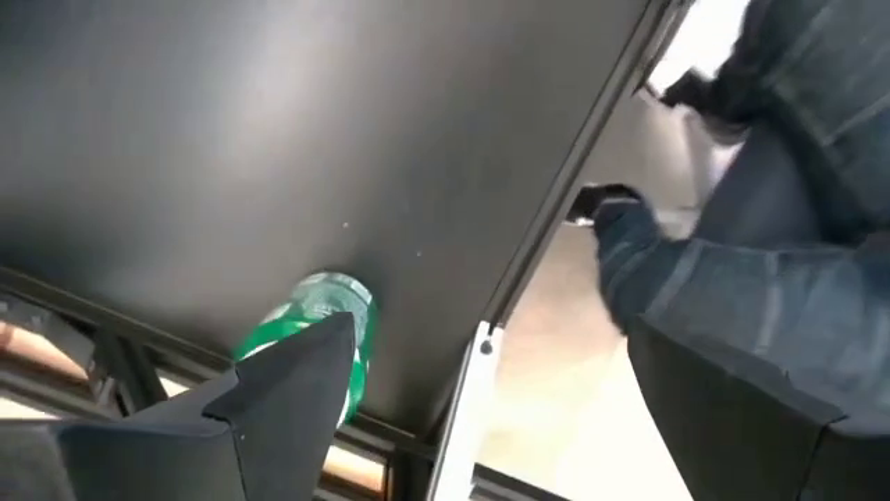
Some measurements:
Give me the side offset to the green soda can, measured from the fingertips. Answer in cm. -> 9.2 cm to the left
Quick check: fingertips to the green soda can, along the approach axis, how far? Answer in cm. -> 18.0 cm
